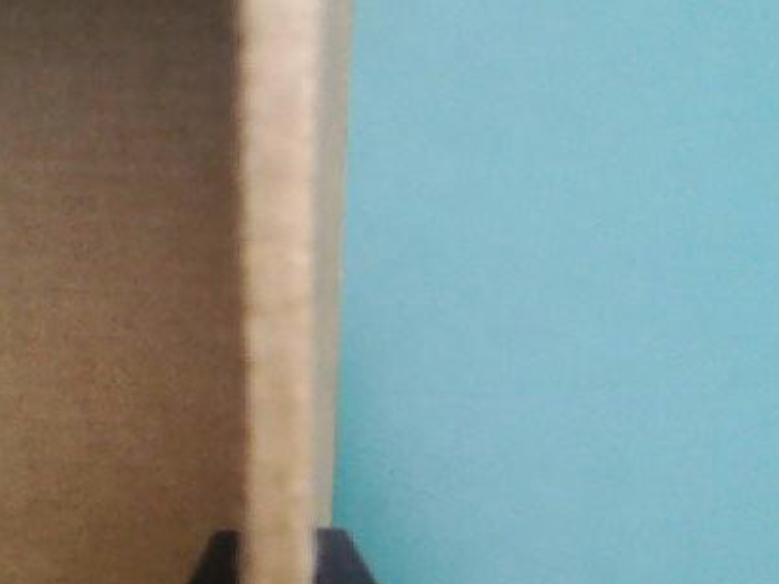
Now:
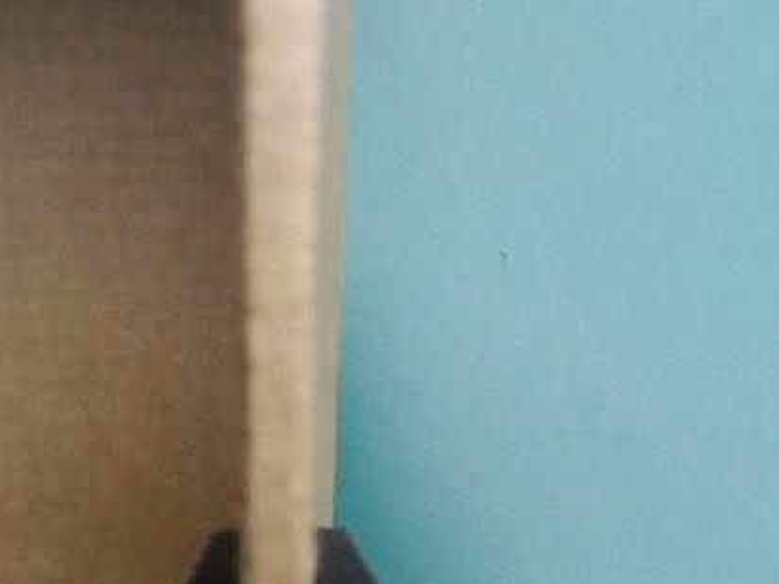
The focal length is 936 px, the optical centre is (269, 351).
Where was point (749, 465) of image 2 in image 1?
[561, 307]
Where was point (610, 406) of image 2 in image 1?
[443, 266]
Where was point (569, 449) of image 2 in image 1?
[409, 306]
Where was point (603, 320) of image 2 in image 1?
[433, 193]
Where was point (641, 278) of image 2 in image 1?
[464, 155]
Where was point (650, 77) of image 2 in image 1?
out of view
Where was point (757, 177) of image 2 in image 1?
[558, 63]
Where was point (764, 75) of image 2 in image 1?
out of view
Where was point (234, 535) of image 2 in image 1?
on the gripper
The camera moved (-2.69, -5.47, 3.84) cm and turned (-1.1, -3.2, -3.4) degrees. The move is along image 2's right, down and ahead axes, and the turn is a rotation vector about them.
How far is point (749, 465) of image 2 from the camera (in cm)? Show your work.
Same point in image 1: (561, 307)
Lens distortion: small
Corrected for the turn = (561, 307) rotated by (1.1, 3.2, 3.4) degrees = (622, 307)
Parallax in y = 307 − 465 = -158 px
Pixels from centre = 307 − 351 = -44 px
Depth = (focal length × move down − pixels from centre × move ahead) / parallax = (936 × (-5.47) − (-44) × 3.84) / (-158) = (-5119.92 − (-168.96)) / (-158) = -4950.96 / (-158) = 31.3 cm
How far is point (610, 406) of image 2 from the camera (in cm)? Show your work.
Same point in image 1: (443, 266)
Lens distortion: small
Corrected for the turn = (443, 266) rotated by (1.1, 3.2, 3.4) degrees = (503, 259)
Parallax in y = 259 − 406 = -147 px
Pixels from centre = 259 − 351 = -92 px
Depth = (focal length × move down − pixels from centre × move ahead) / parallax = (936 × (-5.47) − (-92) × 3.84) / (-147) = (-5119.92 − (-353.28)) / (-147) = -4766.64 / (-147) = 32.4 cm
